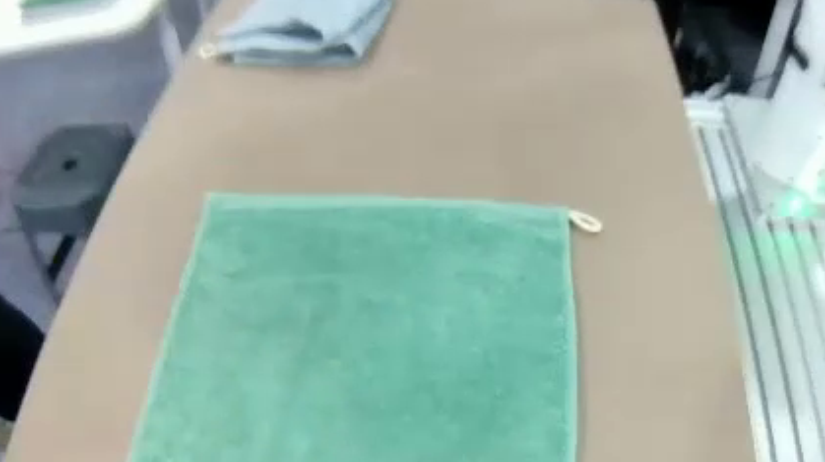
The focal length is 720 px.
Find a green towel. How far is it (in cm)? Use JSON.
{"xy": [365, 394], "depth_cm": 53.8}
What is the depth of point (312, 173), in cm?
67.4
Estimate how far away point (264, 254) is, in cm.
61.3
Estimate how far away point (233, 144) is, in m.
0.704
